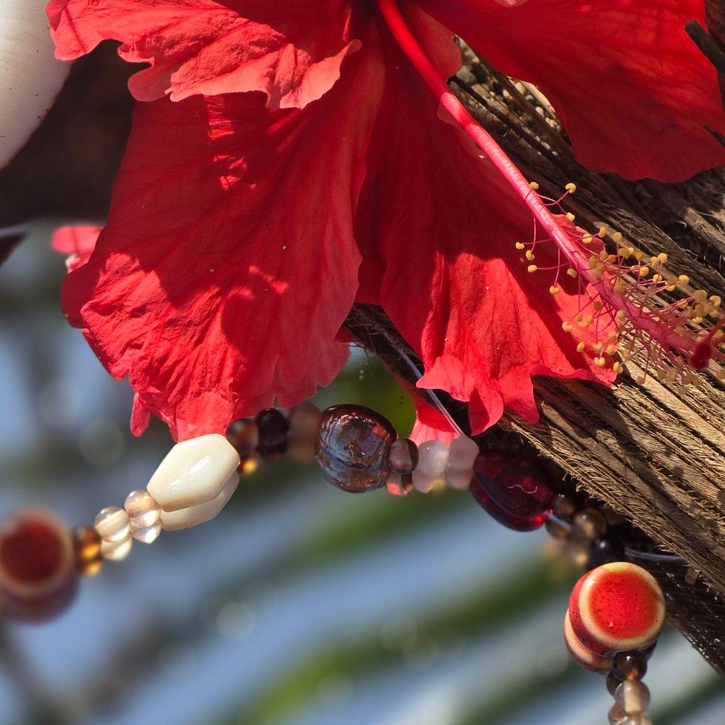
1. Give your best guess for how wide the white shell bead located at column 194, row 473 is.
0.8cm
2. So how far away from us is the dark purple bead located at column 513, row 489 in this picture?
20.0cm
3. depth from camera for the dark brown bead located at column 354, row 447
20.0cm
